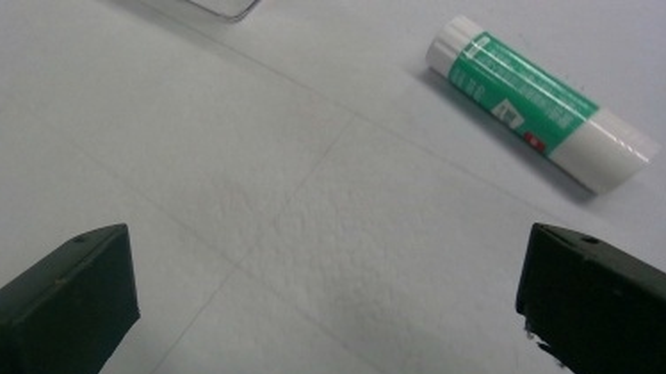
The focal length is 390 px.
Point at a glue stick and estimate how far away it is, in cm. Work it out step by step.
Pixel: (542, 100)
Edges: (433, 40), (634, 174)
Size in the image = √((634 − 433)² + (174 − 40)²) = 242 px
Actual size ≈ 9.7 cm
Distance = focal length × actual size ÷ size in the image = 390 × 9.7 ÷ 242 = 15.6 cm
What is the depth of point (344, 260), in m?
0.16
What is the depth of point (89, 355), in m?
0.07
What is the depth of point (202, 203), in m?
0.18
